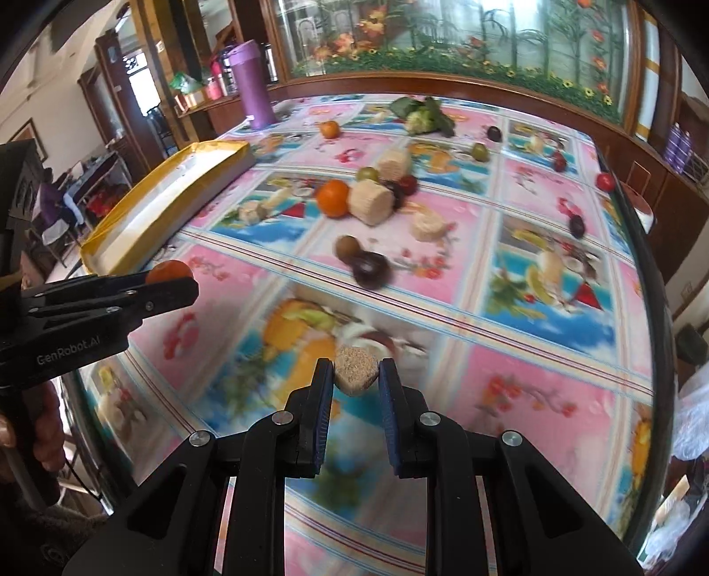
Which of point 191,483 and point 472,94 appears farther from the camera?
point 472,94

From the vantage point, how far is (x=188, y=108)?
1.405 metres

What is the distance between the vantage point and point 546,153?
0.305 metres

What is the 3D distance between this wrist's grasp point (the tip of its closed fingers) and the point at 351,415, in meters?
0.034

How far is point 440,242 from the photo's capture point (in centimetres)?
21.5

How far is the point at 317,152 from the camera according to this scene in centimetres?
35.2

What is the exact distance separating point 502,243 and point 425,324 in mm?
107

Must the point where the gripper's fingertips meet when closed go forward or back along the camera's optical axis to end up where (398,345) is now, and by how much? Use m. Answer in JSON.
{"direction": "forward", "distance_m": 0.037}

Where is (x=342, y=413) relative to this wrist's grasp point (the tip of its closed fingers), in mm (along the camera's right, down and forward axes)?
(-7, 30, 15)

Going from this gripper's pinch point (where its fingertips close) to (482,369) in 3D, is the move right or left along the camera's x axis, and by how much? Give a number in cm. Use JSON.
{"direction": "right", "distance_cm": 7.8}

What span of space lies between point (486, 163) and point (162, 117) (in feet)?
15.773

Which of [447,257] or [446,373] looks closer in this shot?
[446,373]

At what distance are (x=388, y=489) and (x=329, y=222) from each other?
218 mm

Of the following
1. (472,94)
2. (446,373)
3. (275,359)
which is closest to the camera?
(446,373)

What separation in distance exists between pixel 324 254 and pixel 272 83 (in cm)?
165.3

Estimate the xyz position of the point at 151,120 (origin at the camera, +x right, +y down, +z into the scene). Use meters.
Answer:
(-3.125, -2.727, 2.695)

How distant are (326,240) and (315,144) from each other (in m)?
0.239

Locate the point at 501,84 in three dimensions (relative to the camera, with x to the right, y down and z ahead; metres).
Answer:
(0.625, -0.882, 0.750)

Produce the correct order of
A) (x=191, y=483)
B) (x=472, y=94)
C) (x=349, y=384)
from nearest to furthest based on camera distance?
1. (x=191, y=483)
2. (x=349, y=384)
3. (x=472, y=94)

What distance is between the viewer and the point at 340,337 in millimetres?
175

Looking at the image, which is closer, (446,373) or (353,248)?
(446,373)

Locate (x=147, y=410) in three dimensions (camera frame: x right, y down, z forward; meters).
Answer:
(-0.155, 0.087, 0.150)

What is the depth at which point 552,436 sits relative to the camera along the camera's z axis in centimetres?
11.2

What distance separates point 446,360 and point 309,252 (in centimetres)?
14.0

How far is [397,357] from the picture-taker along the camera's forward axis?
16.2 centimetres

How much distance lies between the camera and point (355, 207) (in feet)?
0.740

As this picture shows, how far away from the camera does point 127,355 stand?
0.183 meters
